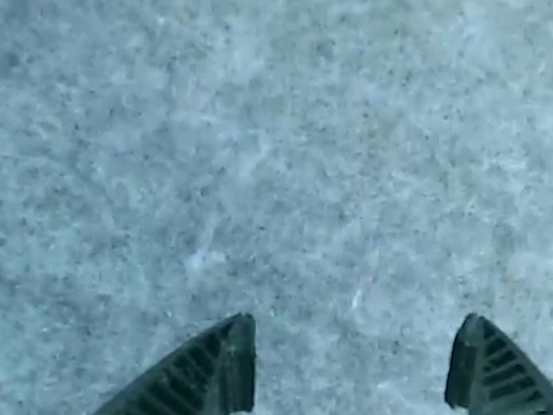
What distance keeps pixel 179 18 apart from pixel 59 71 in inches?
1.25

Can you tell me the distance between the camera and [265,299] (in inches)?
5.51

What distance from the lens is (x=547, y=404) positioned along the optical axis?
9.3 centimetres

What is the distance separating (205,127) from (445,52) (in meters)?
0.061

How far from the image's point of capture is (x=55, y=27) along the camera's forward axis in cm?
15.1

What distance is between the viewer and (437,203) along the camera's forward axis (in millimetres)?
141

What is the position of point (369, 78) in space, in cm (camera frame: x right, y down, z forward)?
(2.3, -3.1, 14.6)

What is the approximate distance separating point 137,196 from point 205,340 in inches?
1.75

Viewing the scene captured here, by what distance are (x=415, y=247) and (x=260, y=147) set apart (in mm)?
44

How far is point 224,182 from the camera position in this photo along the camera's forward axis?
14.4 centimetres

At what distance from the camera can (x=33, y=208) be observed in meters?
0.146

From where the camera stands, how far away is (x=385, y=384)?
13.6cm

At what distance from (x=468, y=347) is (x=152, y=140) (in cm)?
8.6

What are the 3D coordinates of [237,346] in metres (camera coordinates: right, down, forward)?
(-0.007, 0.026, 0.114)

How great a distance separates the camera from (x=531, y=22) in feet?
0.481

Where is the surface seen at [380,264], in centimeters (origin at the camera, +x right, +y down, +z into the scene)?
(2.4, 1.3, 14.0)

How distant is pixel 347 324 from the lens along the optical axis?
0.454 ft

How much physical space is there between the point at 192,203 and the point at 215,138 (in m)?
0.017
